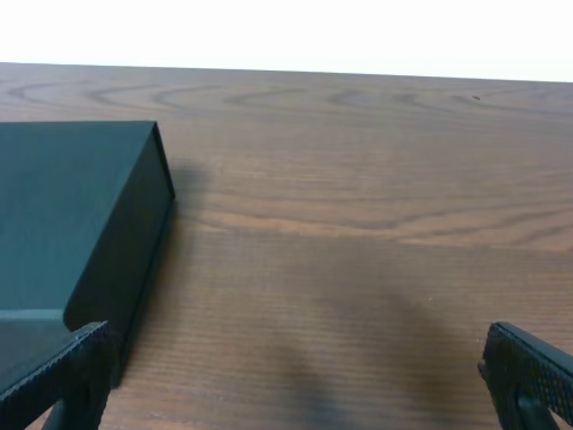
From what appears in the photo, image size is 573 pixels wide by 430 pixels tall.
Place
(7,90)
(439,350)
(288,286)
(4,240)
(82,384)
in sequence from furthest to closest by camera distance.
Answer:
(7,90) > (288,286) > (439,350) > (4,240) > (82,384)

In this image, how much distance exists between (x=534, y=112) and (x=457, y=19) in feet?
0.532

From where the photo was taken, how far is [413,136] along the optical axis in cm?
44.4

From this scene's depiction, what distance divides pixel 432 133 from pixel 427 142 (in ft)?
0.071

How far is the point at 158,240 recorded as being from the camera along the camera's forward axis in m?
0.319

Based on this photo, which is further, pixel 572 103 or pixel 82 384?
pixel 572 103

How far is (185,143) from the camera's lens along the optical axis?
1.435ft

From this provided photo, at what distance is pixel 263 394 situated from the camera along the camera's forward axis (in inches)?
9.09

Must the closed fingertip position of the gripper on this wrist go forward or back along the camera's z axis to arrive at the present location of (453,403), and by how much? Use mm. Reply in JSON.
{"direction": "forward", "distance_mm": 130}

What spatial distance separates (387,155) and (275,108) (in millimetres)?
165

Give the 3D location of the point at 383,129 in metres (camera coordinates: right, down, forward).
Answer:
(0.116, -0.101, 0.457)

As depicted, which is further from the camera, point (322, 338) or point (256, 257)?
point (256, 257)

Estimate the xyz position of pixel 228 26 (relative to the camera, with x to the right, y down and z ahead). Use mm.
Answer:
(-82, -268, 550)

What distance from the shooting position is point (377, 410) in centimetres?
22.3

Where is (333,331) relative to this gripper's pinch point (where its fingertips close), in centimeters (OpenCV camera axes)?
(3.0, 4.4, 16.6)

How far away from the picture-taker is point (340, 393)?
0.757 ft

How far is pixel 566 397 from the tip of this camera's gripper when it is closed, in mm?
55

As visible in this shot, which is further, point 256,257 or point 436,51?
point 436,51

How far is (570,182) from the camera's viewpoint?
37.8 cm

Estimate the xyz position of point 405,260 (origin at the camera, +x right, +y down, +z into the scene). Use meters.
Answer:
(0.095, 0.037, 0.306)

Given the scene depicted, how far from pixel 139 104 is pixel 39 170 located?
0.267 m

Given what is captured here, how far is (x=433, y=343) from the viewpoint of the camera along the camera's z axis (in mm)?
253

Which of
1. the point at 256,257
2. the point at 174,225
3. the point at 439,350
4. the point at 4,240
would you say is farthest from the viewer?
the point at 174,225

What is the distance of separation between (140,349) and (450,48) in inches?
21.42

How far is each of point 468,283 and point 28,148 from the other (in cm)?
34.1

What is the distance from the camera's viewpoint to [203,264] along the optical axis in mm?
307

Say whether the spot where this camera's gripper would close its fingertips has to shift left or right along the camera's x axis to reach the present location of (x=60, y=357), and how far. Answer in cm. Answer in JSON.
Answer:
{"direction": "left", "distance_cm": 4.6}
